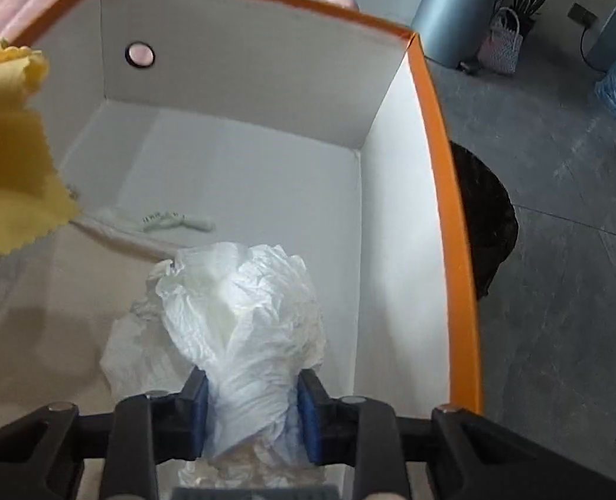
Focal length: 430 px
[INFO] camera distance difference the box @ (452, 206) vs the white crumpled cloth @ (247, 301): 28 mm.
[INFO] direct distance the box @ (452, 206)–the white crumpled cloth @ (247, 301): 90 mm.
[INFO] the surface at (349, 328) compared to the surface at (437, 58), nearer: The surface at (349, 328).
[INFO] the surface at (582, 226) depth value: 1091 mm.
